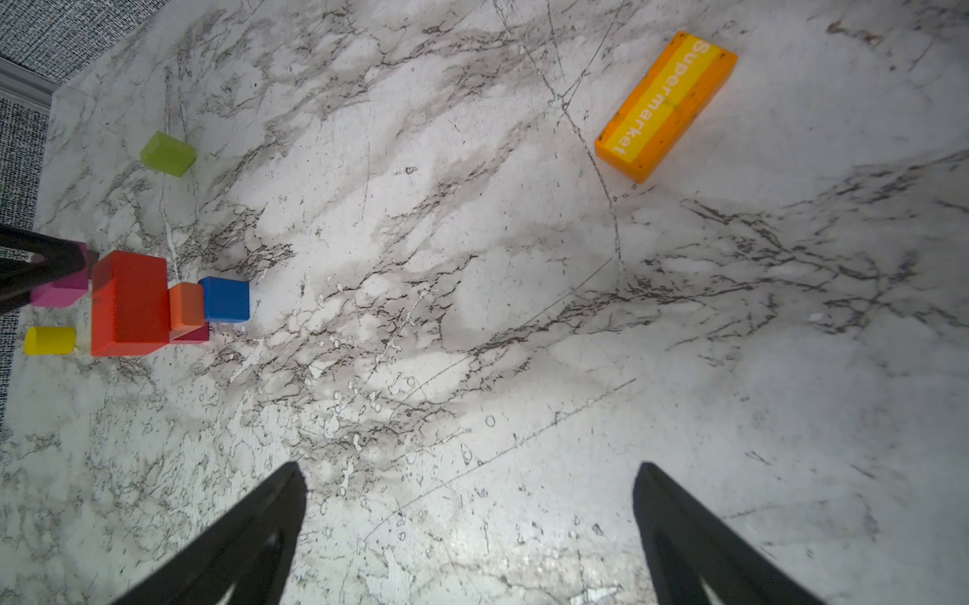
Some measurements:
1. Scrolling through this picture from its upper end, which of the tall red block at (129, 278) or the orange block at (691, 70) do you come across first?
The orange block.
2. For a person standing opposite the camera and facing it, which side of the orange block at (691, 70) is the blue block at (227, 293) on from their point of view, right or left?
Right.
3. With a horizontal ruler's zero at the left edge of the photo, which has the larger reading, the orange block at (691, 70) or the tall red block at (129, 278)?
The orange block.
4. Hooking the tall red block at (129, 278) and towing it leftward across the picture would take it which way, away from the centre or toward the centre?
Away from the centre.
